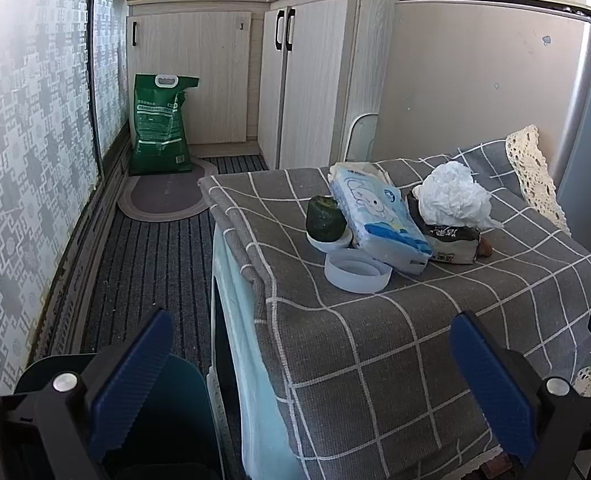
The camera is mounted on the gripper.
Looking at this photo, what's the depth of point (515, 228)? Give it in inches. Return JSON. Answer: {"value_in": 10.5}
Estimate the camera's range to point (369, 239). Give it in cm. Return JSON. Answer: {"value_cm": 18.0}
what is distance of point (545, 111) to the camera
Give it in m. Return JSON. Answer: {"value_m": 0.278}
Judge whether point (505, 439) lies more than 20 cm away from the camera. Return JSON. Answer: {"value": false}
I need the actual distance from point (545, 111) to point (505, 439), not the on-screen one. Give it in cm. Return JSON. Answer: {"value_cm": 35.2}
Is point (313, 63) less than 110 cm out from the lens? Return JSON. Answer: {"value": true}
